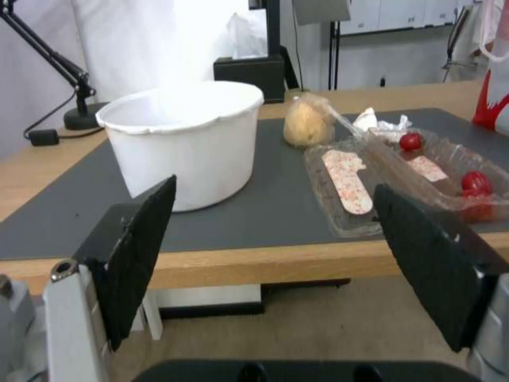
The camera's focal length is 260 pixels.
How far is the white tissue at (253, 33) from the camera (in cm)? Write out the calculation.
True size ≈ 10.4 cm
Opposite edges: (230, 35), (267, 32)
Size in pixels = sqrt((267 - 230)^2 + (35 - 32)^2) = 37 px
Depth = focal length * true size / size in pixels = 260 * 10.4 / 37 = 73.1 cm
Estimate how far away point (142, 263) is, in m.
0.096
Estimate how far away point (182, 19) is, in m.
0.805
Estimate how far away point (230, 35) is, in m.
0.741
